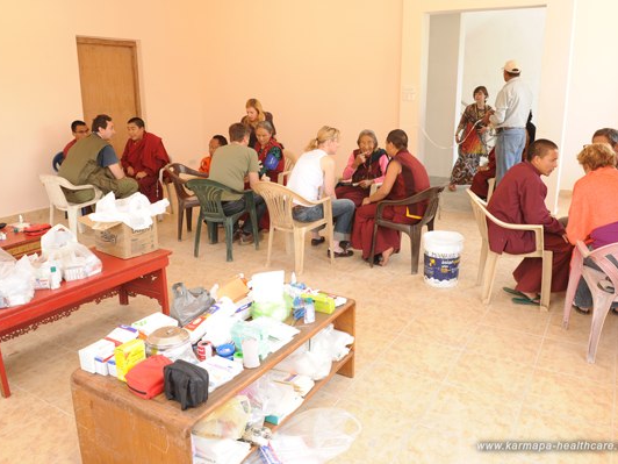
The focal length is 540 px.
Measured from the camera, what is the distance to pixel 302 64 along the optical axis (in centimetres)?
685

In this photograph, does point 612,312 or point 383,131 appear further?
point 383,131

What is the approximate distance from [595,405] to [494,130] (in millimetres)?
3934

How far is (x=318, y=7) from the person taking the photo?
21.5 feet

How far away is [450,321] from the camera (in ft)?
11.0

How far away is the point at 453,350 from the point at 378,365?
46 centimetres

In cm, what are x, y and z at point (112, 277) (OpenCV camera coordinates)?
(-107, 25, 294)

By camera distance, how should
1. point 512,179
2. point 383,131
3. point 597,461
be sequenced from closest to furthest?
point 597,461 < point 512,179 < point 383,131

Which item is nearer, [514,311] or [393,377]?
[393,377]

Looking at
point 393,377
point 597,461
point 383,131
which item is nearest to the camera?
point 597,461

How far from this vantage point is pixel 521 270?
3.65 meters

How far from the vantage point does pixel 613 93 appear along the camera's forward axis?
6161 mm

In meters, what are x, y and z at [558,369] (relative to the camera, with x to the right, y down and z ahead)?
(1.28, 0.71, 2.76)

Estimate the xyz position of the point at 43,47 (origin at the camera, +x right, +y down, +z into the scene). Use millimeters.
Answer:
(-2835, -1973, 5779)

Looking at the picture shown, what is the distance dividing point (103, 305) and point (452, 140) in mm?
5961

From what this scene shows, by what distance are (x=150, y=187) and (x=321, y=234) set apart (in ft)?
7.25

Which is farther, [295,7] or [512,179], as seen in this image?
[295,7]

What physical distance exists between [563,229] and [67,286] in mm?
2942

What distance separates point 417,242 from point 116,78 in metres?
4.65

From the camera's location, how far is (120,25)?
6571 millimetres

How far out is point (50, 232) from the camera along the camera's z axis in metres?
2.99

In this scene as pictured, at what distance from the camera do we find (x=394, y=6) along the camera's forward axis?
20.0 feet

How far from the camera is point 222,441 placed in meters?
1.87
